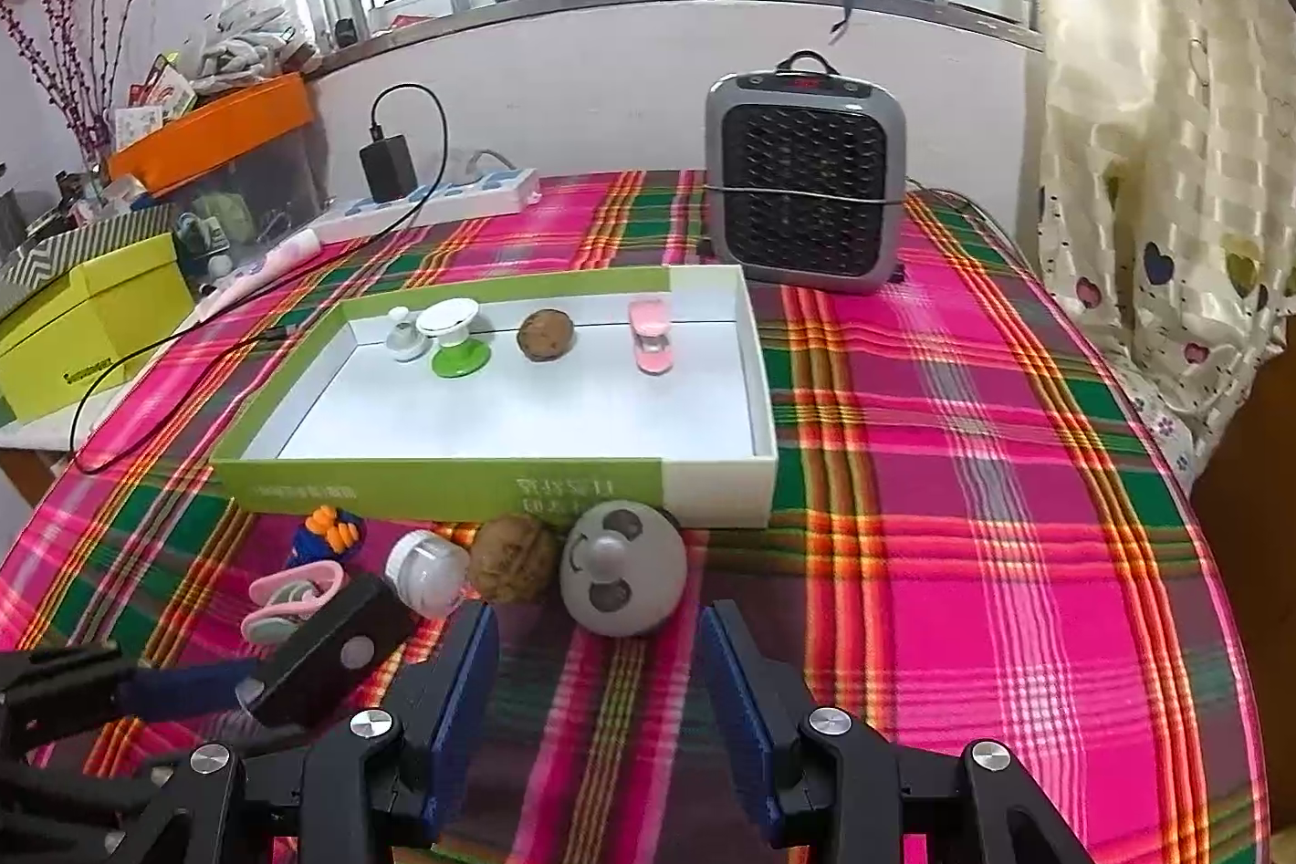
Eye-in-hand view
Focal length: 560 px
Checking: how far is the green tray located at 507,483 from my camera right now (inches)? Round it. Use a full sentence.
The camera sees the green tray located at 507,483 at a depth of 8 in.
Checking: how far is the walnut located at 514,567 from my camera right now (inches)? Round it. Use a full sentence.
The camera sees the walnut located at 514,567 at a depth of 7 in.
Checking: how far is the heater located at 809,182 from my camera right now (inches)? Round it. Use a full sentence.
The camera sees the heater located at 809,182 at a depth of 10 in.
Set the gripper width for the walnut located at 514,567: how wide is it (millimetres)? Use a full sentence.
In reality, the walnut located at 514,567 is 28 mm wide.
